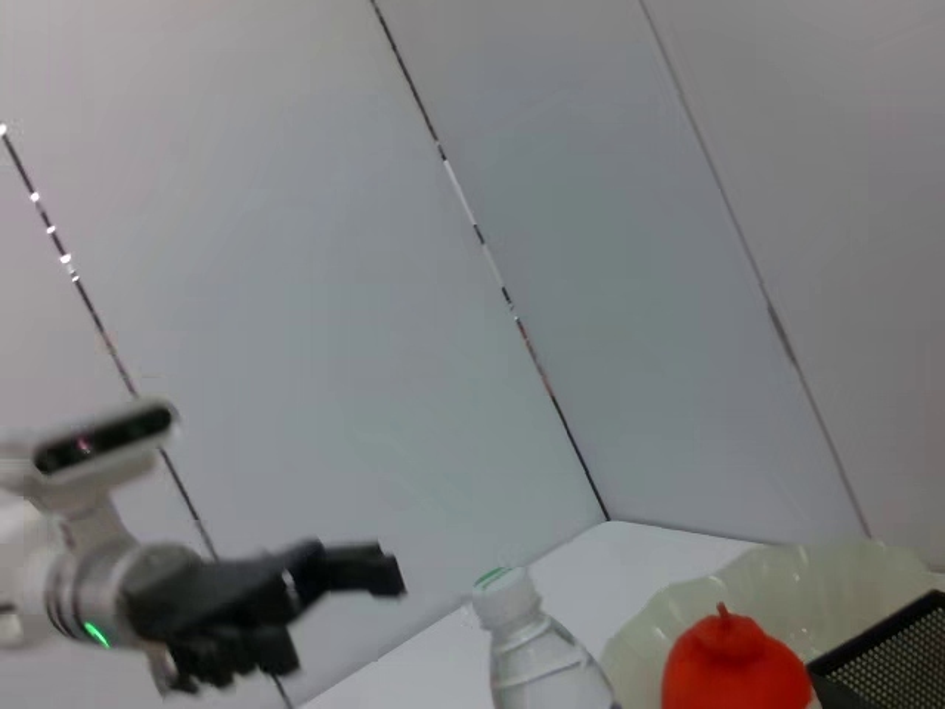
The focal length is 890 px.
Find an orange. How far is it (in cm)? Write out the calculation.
Pixel: (730, 666)
Edges: (668, 655), (796, 655)
Size in the image = 796 - 668 = 128 px
True size ≈ 7.3 cm
Depth = focal length * true size / size in the image = 890 * 7.3 / 128 = 50.8 cm
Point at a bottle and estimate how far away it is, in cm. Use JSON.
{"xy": [524, 644], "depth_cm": 43.2}
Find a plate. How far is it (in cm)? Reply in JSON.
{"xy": [829, 578], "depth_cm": 60.0}
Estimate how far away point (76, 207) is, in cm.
85.8
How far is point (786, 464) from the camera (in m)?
0.72
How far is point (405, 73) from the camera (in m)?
0.99
